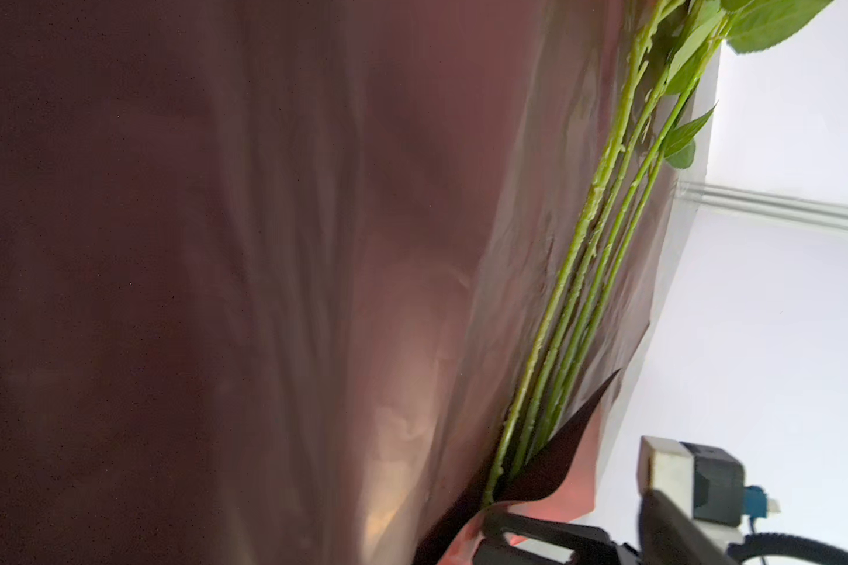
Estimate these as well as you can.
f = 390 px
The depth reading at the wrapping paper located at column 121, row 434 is 7.7 centimeters.
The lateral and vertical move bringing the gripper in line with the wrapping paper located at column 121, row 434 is 6.8 centimeters left and 3.0 centimeters up.
